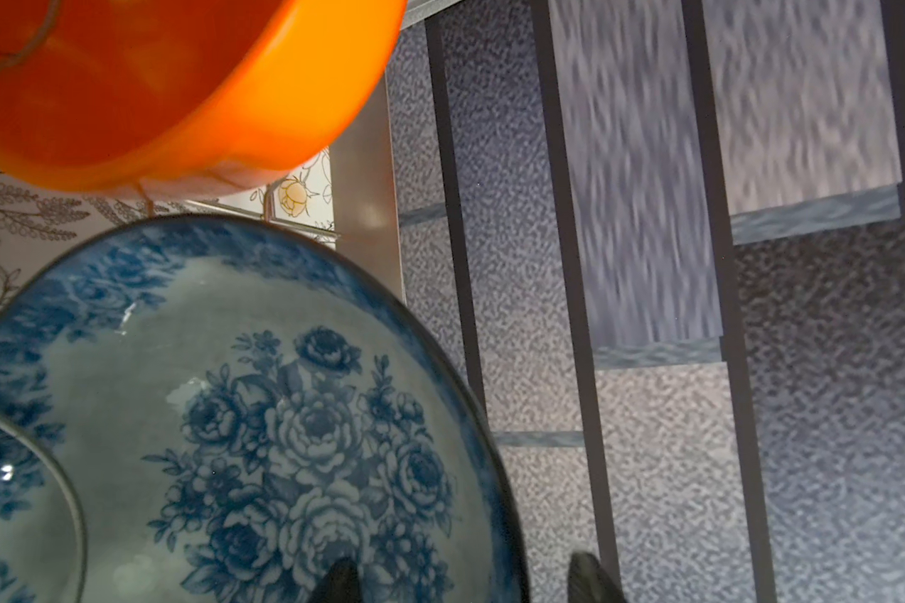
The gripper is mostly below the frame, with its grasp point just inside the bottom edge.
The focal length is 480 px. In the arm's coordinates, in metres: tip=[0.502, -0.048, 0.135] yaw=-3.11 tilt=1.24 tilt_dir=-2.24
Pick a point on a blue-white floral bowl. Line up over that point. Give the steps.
Blue-white floral bowl: pixel (252, 410)
Where the gripper would land: (249, 559)
Offset right in the image ≈ -0.009 m
Offset up in the image ≈ 0.034 m
Image right, in the arm's axes = (cos(yaw), sin(yaw)) = (cos(-3.11), sin(-3.11)) = (-1.000, -0.032)
Image up, in the arm's axes = (-sin(yaw), cos(yaw)) = (0.032, -1.000)
Move = offset right · image right + offset up · image up = -0.009 · (-1.000, -0.032) + 0.034 · (0.032, -1.000) = (0.010, -0.034) m
New position = tip + move = (0.502, -0.048) + (0.010, -0.034) = (0.512, -0.082) m
Length of the move = √(0.010² + (-0.034)²) = 0.035 m
Lined up to begin with (within 0.02 m)? 0.035 ≥ 0.02, so no
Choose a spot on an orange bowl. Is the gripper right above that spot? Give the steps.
Orange bowl: pixel (228, 88)
Where the gripper would land: (249, 559)
Offset right in the image ≈ -0.059 m
Offset up in the image ≈ 0.071 m
Image right, in the arm's axes = (cos(yaw), sin(yaw)) = (cos(-3.11), sin(-3.11)) = (-1.000, -0.032)
Image up, in the arm's axes = (-sin(yaw), cos(yaw)) = (0.032, -1.000)
Move = offset right · image right + offset up · image up = -0.059 · (-1.000, -0.032) + 0.071 · (0.032, -1.000) = (0.061, -0.069) m
New position = tip + move = (0.502, -0.048) + (0.061, -0.069) = (0.563, -0.117) m
Length of the move = √(0.061² + (-0.069)²) = 0.092 m
Lined up (within 0.02 m)? 0.092 ≥ 0.02, so no
